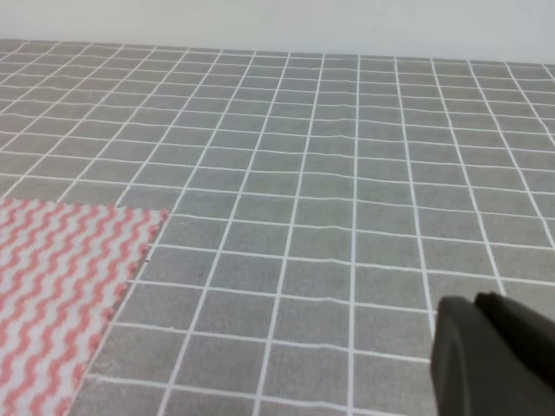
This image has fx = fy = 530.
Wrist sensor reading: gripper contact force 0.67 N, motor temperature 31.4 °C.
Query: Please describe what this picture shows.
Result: The picture shows a grey tiled surface with pale grout lines, a red and white striped cloth at the left edge, and a dark object in the lower right corner.
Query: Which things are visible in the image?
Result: A tiled surface, a striped cloth and part of a dark gripper
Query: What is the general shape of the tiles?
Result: Rectangular
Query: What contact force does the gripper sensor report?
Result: 0.67 N
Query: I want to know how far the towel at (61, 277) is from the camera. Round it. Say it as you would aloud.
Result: fourteen inches
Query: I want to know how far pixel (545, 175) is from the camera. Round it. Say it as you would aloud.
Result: eighteen inches
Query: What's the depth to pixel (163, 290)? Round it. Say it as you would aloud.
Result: thirteen inches
